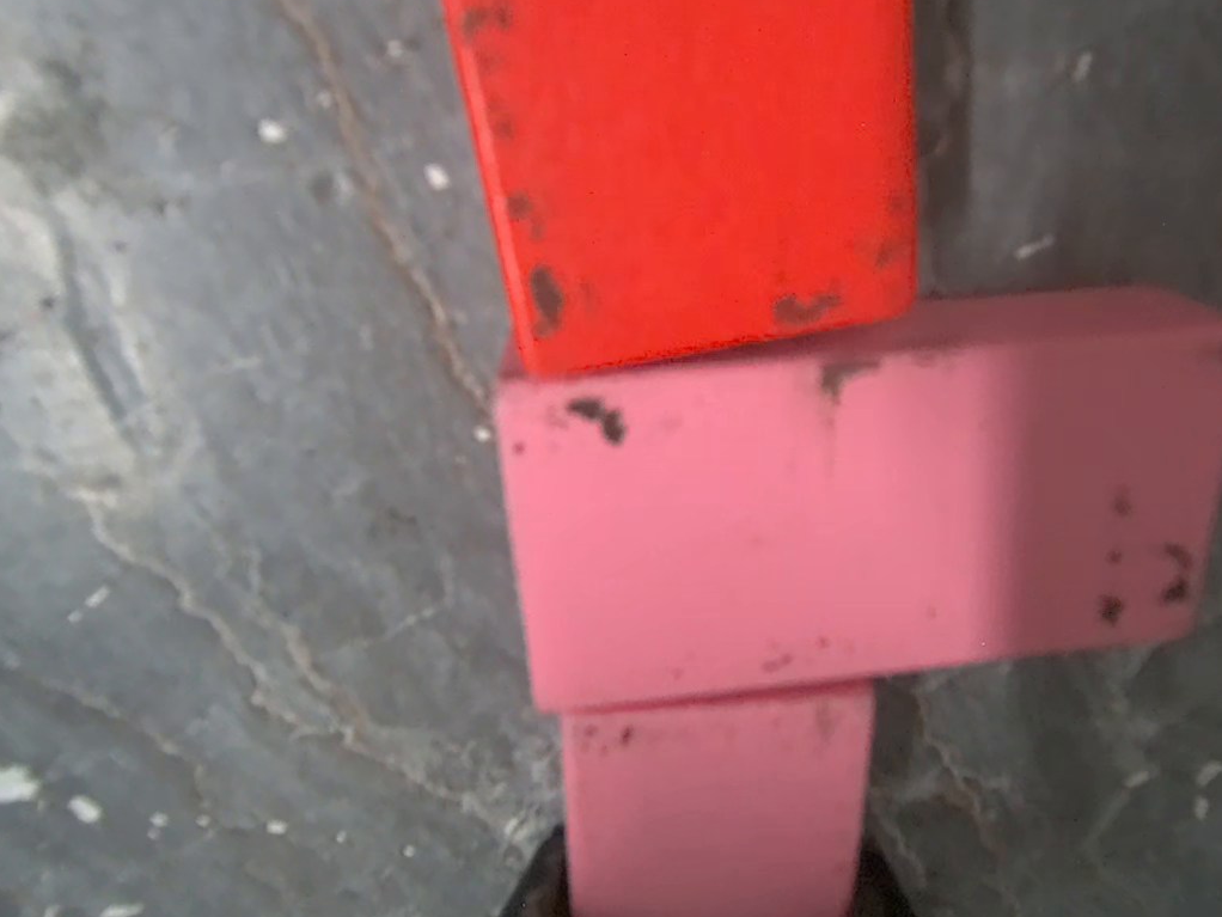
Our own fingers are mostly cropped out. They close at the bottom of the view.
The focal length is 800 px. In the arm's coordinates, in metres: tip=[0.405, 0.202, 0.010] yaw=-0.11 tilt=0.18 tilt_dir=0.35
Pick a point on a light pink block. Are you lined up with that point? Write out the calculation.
Light pink block: pixel (716, 794)
Where the gripper would land: (721, 878)
Error right in the image: about -0.003 m
Error up in the image: about 0.028 m
Image right, in the arm's axes = (cos(yaw), sin(yaw)) = (cos(-0.11), sin(-0.11)) = (0.994, -0.110)
Image up, in the arm's axes = (-sin(yaw), cos(yaw)) = (0.110, 0.994)
Move = error right * image right + error up * image up = -0.003 * (0.994, -0.110) + 0.028 * (0.110, 0.994) = (0.000, 0.028) m
Goal = tip + move = (0.405, 0.202) + (0.000, 0.028) = (0.405, 0.230) m
Length of the move = sqrt(0.000^2 + 0.028^2) = 0.028 m
Lined up (within 0.02 m)? 0.028 >= 0.02, so no
